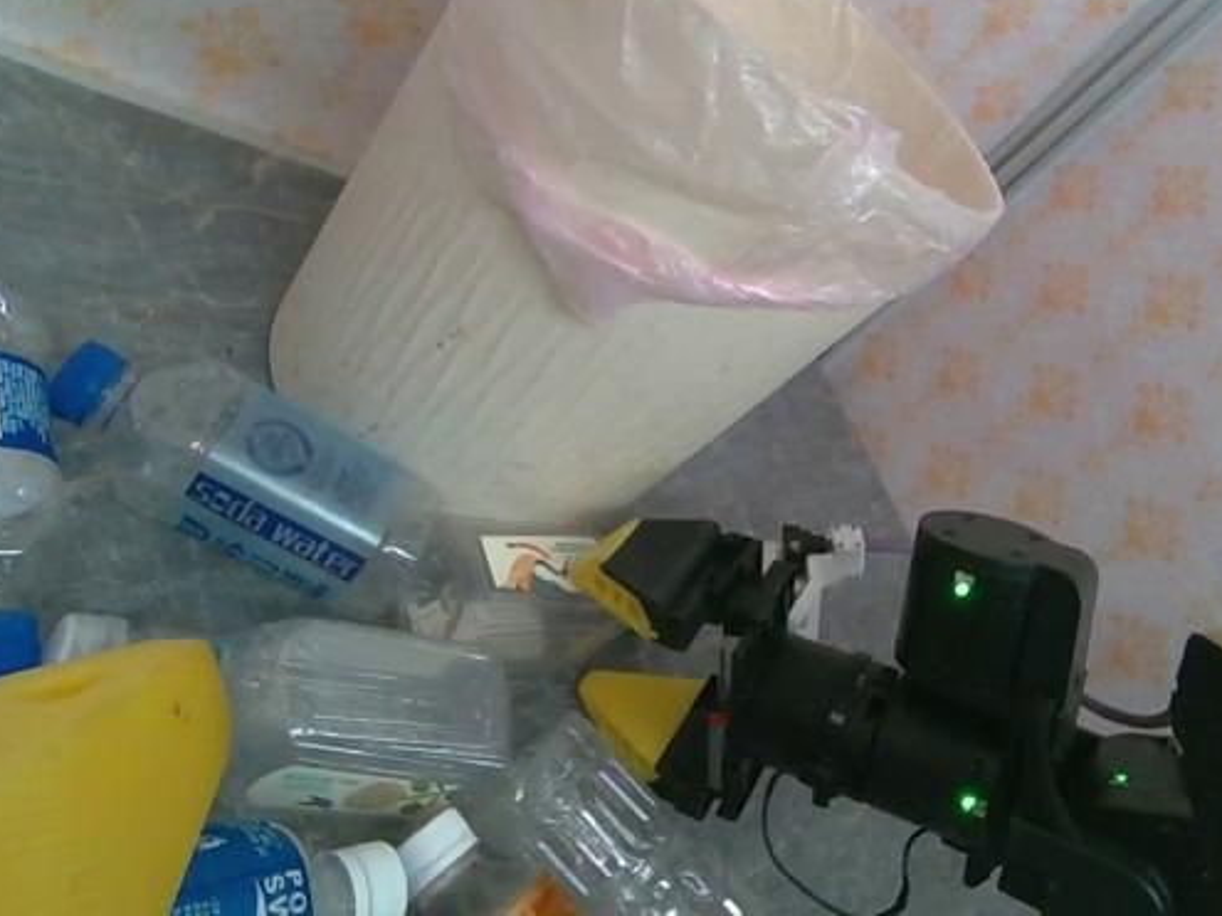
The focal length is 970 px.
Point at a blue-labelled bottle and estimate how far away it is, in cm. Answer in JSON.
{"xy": [213, 458], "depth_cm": 37.7}
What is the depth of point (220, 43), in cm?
59.6
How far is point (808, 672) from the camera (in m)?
0.41
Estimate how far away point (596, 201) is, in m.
0.35
